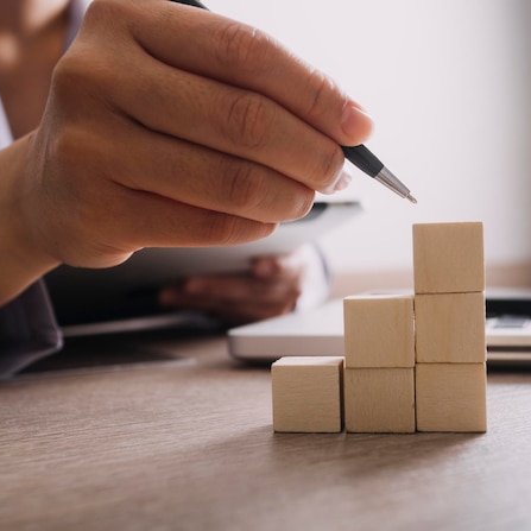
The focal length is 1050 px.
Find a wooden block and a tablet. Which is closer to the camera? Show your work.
Wooden block: pixel (308, 393), depth: about 33.7 cm
Tablet: pixel (174, 266), depth: about 59.3 cm
Compare the depths: 33.7 < 59.3
Closer to the camera: wooden block
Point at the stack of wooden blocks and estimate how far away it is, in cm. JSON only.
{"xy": [400, 351], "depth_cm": 33.3}
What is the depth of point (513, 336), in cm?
41.8
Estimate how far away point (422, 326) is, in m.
0.33
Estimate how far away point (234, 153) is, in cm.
34.8
